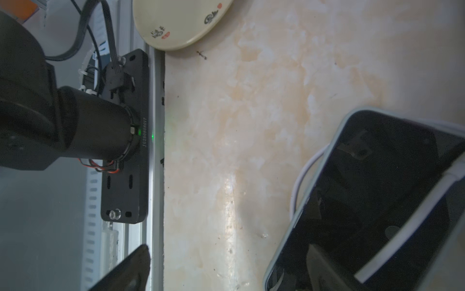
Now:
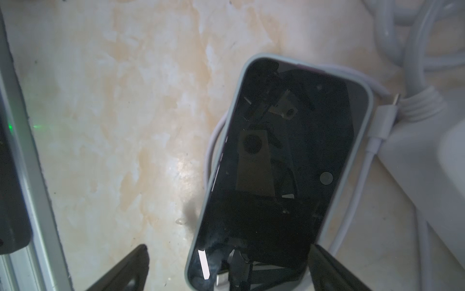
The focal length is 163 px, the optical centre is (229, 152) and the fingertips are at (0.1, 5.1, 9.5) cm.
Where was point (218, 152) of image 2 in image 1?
[311, 184]
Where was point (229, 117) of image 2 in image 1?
[327, 155]
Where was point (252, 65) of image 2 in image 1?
[355, 115]
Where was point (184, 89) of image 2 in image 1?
[284, 126]
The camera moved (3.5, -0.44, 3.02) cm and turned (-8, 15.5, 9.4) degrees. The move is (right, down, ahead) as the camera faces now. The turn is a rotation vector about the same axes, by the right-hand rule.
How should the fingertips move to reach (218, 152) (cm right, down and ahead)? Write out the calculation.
Same point in image 1: (311, 184)
Lens distortion: small
Corrected for the turn = (311, 184) rotated by (8, -15.5, -9.4) degrees = (263, 150)
Parallax in x = 263 - 218 = 45 px
Pixels from centre = 263 - 229 = 34 px
Depth = (focal length * move right - pixels from centre * move ahead) / parallax = (163 * 3.5 - 34 * 3.02) / 45 = (570.5 - 102.68) / 45 = 467.82 / 45 = 10.4 cm
Right of the camera = (x - centre x) * depth / focal length = (218 - 229) * 10.4 / 163 = -0.7 cm
Down from the camera = (y - centre y) * depth / focal length = (152 - 152) * 10.4 / 163 = 0.0 cm
Offset = (right, down, depth) - fingertips = (-0.7, 0.0, 10.4) - (0.1, 5.1, 9.5) = (-0.8, -5.1, 0.9) cm
Between the fingers? no
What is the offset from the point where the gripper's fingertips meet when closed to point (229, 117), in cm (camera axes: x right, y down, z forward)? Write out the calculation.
Same point in image 1: (327, 155)
Lens distortion: small
Corrected for the turn = (327, 155) rotated by (8, -15.5, -9.4) degrees = (273, 122)
Parallax in x = 273 - 229 = 44 px
Pixels from centre = 273 - 229 = 44 px
Depth = (focal length * move right - pixels from centre * move ahead) / parallax = (163 * 3.5 - 44 * 3.02) / 44 = (570.5 - 132.88) / 44 = 437.62 / 44 = 9.9 cm
Right of the camera = (x - centre x) * depth / focal length = (229 - 229) * 9.9 / 163 = 0.0 cm
Down from the camera = (y - centre y) * depth / focal length = (117 - 152) * 9.9 / 163 = -2.1 cm
Offset = (right, down, depth) - fingertips = (0.0, -2.1, 9.9) - (0.1, 5.1, 9.5) = (-0.1, -7.2, 0.4) cm
Between the fingers? no
